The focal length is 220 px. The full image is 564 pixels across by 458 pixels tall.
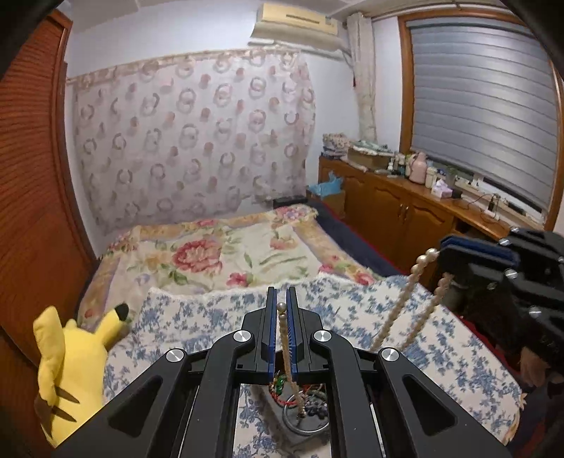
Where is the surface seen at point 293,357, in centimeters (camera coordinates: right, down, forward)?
(0.4, 4.4, 7.2)

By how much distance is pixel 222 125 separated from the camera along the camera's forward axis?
167.8 cm

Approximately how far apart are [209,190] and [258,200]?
51.3 cm

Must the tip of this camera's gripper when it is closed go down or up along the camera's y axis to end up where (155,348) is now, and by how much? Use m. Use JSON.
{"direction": "down", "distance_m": 0.157}

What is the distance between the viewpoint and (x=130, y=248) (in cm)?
97.6

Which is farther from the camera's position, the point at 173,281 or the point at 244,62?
the point at 244,62

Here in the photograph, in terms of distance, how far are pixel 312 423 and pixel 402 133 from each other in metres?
2.095

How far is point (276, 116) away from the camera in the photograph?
70.57 inches

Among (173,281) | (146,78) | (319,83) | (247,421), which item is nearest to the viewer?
(247,421)

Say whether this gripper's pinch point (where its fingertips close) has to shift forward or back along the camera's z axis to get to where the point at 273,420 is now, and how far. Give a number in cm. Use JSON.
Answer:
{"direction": "forward", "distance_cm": 8.6}

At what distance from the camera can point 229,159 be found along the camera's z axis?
185.2cm

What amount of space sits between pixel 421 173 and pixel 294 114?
126.5 cm

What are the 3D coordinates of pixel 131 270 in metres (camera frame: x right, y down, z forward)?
(-0.712, 0.147, 0.840)

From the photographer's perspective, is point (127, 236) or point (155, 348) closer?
point (155, 348)

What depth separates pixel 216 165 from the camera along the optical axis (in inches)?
72.19

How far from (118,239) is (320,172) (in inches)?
78.01

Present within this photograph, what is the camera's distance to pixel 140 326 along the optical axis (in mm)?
522

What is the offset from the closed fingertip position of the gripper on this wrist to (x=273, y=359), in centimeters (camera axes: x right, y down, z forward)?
(-0.3, 1.0, -5.9)

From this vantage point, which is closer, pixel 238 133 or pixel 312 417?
pixel 312 417

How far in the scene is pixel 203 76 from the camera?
1380mm

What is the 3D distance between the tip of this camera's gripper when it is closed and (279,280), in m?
0.760

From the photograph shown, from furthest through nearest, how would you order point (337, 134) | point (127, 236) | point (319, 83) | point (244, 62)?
point (337, 134), point (319, 83), point (244, 62), point (127, 236)

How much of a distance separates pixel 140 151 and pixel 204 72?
879mm

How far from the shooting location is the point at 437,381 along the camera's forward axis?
0.759 ft

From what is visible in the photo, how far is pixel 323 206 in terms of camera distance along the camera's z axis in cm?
151.9

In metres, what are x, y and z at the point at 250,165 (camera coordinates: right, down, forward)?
(-0.296, -0.703, 1.956)

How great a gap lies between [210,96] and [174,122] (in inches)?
14.88
